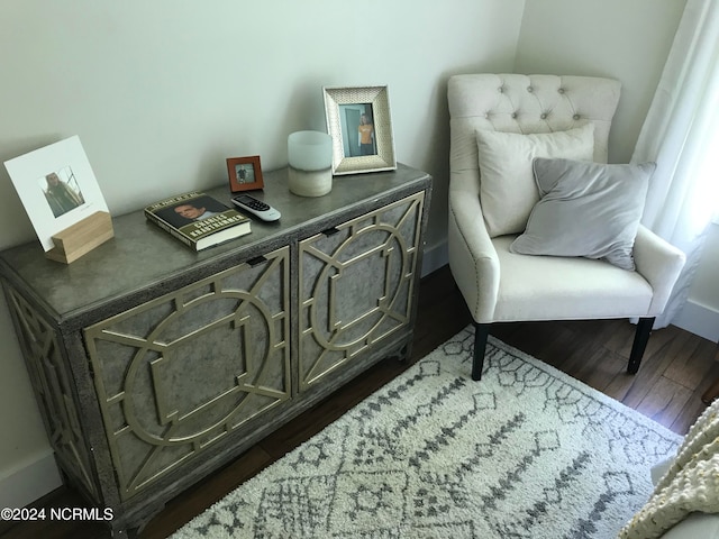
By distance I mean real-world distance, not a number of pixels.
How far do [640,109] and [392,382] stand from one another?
4.99 ft

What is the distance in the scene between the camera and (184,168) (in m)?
1.64

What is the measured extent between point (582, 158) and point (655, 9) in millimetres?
629

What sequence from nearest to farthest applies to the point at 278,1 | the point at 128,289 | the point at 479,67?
the point at 128,289 < the point at 278,1 < the point at 479,67

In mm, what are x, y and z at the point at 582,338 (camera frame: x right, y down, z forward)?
(937, 290, 2430)

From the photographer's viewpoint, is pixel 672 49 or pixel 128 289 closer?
pixel 128 289

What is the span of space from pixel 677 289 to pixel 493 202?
92 centimetres

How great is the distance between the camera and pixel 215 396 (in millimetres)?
1550

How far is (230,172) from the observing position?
5.45 feet

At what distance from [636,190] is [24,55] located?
1938mm

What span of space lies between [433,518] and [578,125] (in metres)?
1.65

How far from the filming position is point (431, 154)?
8.23 ft

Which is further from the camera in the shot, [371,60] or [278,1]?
[371,60]

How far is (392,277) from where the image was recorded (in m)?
1.96

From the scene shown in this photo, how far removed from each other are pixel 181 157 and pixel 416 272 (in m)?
0.88

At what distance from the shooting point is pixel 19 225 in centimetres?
136

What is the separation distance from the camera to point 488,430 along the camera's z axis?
6.29 ft

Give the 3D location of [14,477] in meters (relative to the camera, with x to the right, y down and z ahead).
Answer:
(-0.93, 0.56, 1.56)

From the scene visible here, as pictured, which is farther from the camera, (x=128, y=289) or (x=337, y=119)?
(x=337, y=119)

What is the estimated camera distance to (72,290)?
1210mm

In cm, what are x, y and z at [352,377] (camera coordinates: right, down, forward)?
(-3, 37, 200)

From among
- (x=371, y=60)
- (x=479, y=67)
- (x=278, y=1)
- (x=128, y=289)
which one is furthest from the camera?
(x=479, y=67)

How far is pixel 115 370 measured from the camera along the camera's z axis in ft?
4.19
